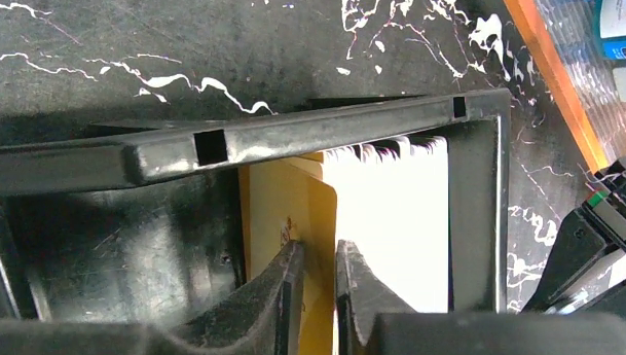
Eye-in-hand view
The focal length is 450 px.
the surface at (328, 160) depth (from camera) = 13 cm
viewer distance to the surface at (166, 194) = 17 cm
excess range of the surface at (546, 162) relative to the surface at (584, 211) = 16 cm
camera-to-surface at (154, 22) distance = 16 cm
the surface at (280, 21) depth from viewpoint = 19 cm
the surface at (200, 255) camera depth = 18 cm
